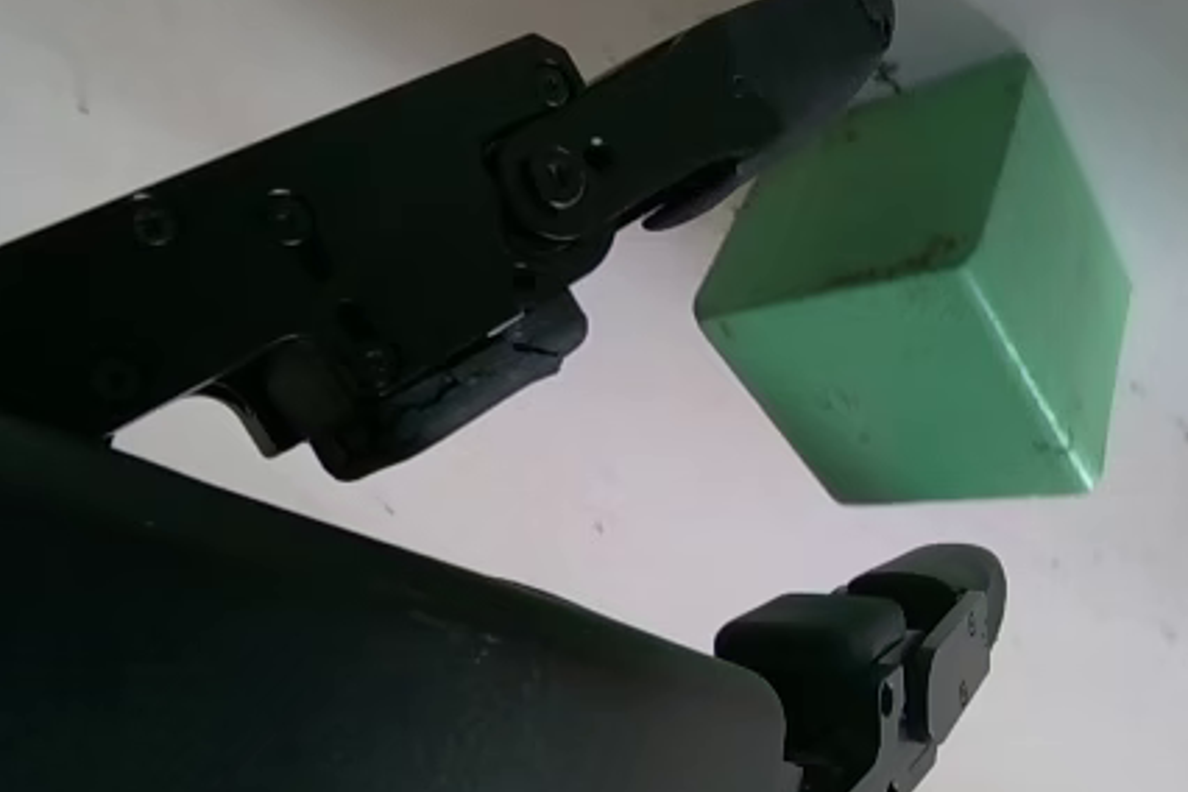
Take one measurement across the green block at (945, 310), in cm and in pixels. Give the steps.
True span ≈ 6.4 cm
Opposite edges: (755, 398), (1107, 236)
Span in the image = √((1107 - 755)² + (398 - 236)²) = 387 px
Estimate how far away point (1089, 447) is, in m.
0.166
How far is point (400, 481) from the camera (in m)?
0.376
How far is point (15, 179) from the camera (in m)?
0.311
